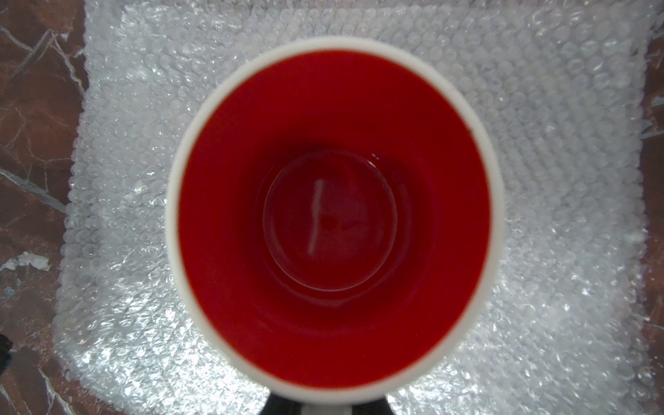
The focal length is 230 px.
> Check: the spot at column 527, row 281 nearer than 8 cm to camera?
no
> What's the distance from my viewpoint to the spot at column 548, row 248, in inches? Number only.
6.6
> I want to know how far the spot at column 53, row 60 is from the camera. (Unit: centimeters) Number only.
20.4
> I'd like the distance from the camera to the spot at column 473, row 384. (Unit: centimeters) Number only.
16.9
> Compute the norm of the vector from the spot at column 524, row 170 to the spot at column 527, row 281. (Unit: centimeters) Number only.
7.5
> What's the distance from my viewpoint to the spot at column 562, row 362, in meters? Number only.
0.167
